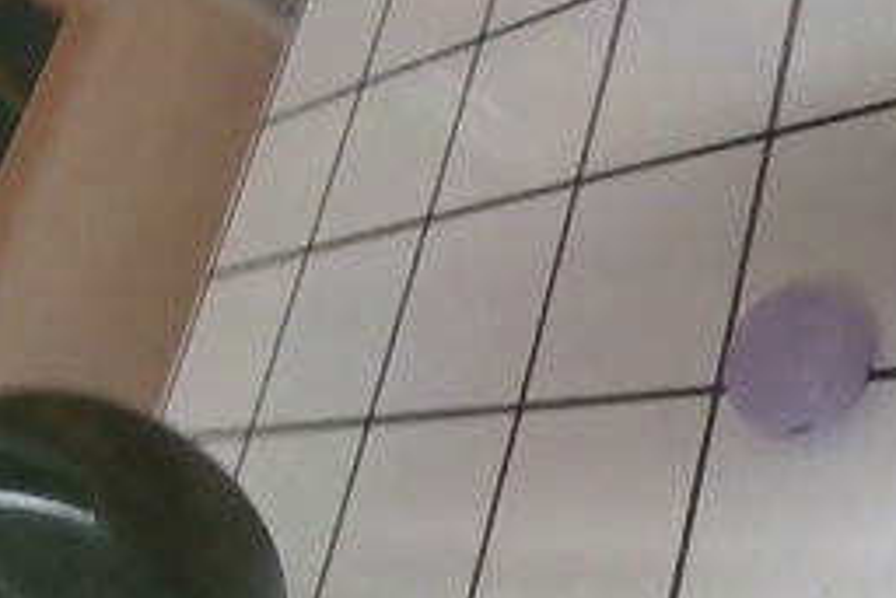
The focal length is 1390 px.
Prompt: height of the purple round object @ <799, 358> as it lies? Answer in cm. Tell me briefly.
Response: In this pose, the height of the purple round object @ <799, 358> is 2.1 centimeters.

